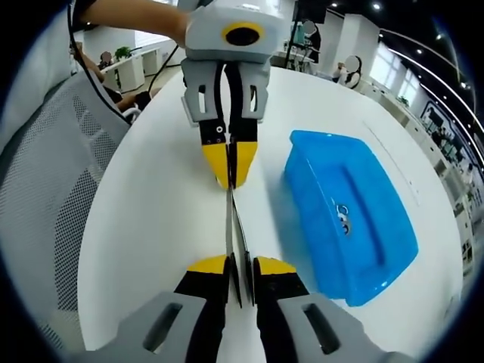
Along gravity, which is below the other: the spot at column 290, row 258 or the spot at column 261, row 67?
The spot at column 290, row 258.

